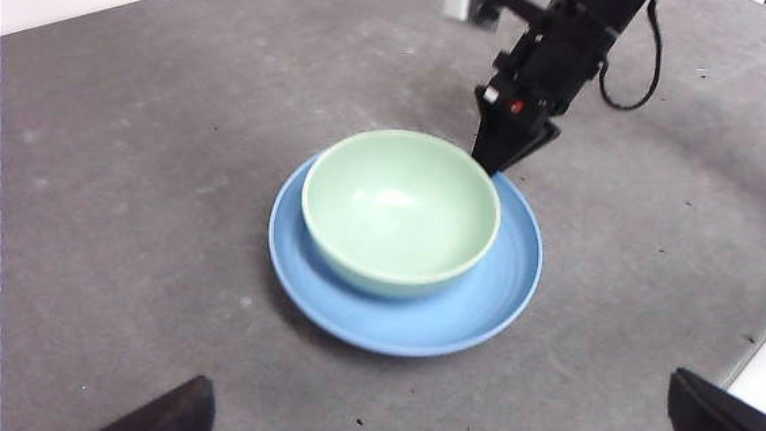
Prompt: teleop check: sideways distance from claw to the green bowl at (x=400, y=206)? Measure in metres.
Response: left 0.037 metres

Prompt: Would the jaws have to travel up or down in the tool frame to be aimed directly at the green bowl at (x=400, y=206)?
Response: down

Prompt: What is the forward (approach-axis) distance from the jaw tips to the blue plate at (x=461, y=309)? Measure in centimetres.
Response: 32.0 centimetres

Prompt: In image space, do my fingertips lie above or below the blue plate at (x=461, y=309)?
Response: below

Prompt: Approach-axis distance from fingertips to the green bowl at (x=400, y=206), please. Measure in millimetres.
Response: 384 millimetres

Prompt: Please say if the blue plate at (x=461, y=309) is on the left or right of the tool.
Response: right

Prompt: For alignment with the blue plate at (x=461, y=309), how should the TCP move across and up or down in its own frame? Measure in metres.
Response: right 0.012 metres / down 0.144 metres

